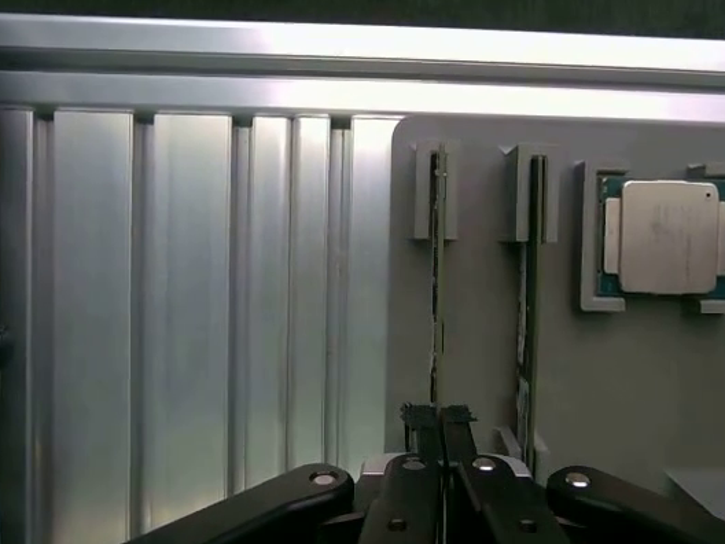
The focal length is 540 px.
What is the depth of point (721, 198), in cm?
20.8
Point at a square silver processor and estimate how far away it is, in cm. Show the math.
Pixel: (670, 257)
Opposite edges: (672, 182), (672, 294)
Apparent span = 294 - 182 = 112 px
Physical span ~ 4.3 cm
Distance = focal length * physical span / apparent span = 540 * 4.3 / 112 = 20.7 cm
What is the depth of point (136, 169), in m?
0.218
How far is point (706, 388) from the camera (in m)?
0.220
